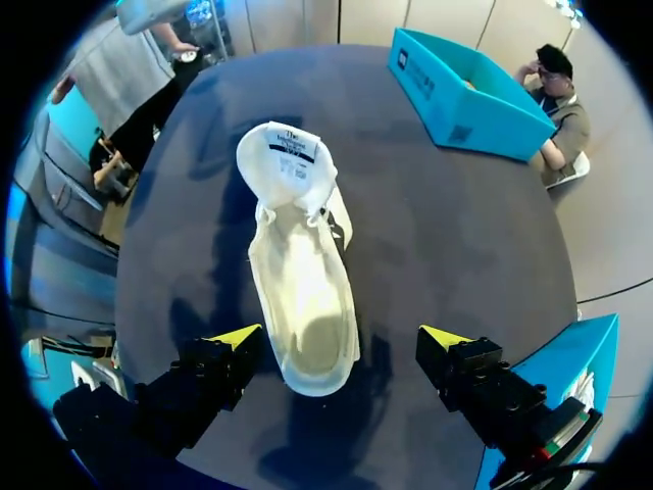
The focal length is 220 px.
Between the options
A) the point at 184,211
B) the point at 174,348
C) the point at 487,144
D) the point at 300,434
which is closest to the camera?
the point at 300,434

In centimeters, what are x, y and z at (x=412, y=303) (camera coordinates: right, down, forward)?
(9.0, 6.6, 25.6)

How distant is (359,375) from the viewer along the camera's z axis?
0.747 feet

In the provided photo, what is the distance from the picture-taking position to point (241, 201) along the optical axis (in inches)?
11.44

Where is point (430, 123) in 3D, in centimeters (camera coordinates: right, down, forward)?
(17.1, -24.6, 33.5)

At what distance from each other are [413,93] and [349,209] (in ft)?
1.080

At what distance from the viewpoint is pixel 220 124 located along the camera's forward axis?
34.9 cm

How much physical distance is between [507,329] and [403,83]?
21.86 inches

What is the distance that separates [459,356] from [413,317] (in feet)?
0.637

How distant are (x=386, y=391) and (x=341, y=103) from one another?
50.0 cm

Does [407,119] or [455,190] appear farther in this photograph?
[407,119]

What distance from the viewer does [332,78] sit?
404 millimetres

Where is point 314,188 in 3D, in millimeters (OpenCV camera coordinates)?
(-21, -50, 165)

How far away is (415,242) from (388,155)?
0.504 feet

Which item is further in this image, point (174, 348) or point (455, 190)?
point (455, 190)

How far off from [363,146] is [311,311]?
0.270 metres

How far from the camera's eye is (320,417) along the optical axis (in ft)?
0.683

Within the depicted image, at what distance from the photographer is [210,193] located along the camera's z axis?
29.5 cm

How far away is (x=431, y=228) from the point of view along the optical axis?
0.288 meters

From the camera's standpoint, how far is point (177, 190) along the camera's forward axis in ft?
0.973

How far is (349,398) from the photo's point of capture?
0.715 feet

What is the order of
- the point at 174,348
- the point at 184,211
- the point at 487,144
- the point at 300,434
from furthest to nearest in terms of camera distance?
the point at 487,144 > the point at 184,211 > the point at 174,348 > the point at 300,434

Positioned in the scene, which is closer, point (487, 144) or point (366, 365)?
point (366, 365)
